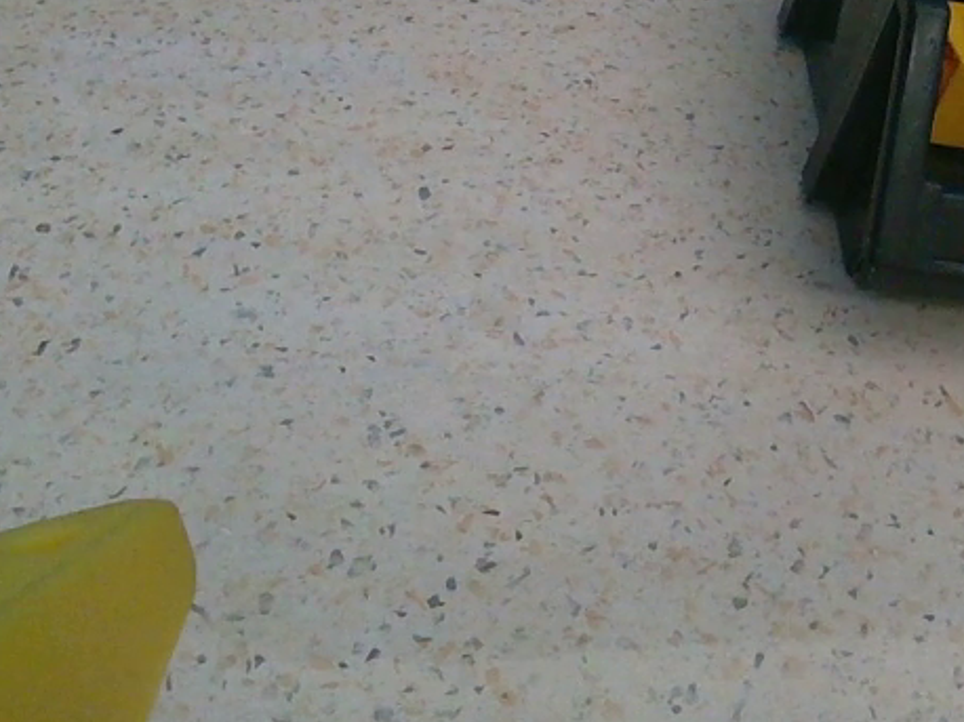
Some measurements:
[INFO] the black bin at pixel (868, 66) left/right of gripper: right
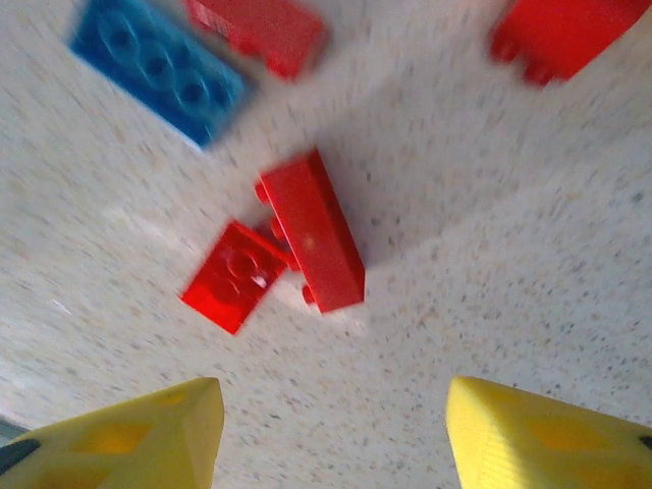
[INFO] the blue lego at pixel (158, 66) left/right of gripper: left
